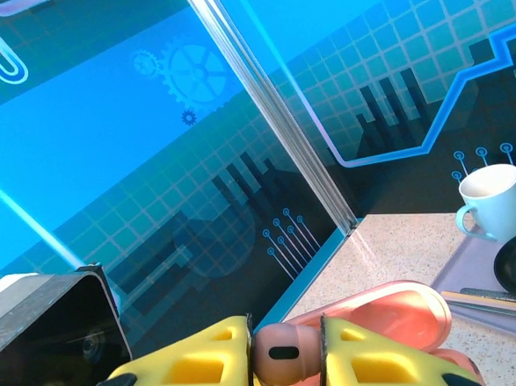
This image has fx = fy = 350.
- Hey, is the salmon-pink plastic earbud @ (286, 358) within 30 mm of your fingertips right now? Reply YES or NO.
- YES
